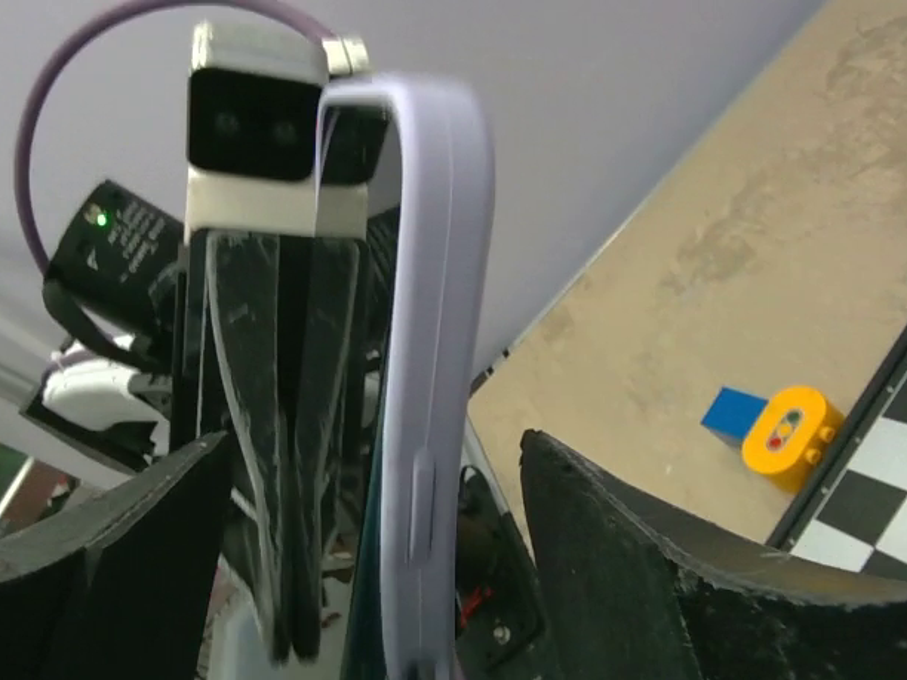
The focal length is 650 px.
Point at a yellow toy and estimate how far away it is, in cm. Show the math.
Location: (799, 421)
Opposite edges: (765, 476), (818, 391)
Apparent size = √((818 − 765)² + (476 − 391)²) = 100 px
Actual size ≈ 6.3 cm
Depth = focal length × actual size / apparent size = 650 × 6.3 / 100 = 41.0 cm
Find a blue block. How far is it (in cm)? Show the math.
Location: (734, 411)
Opposite edges: (720, 434), (746, 392)
Apparent size = √((746 − 720)² + (434 − 392)²) = 49 px
Actual size ≈ 3.4 cm
Depth = focal length × actual size / apparent size = 650 × 3.4 / 49 = 45.1 cm
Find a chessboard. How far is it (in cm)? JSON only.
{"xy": [891, 511], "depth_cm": 34.1}
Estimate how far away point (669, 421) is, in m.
0.52
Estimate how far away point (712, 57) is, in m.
0.68
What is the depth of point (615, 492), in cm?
10.3
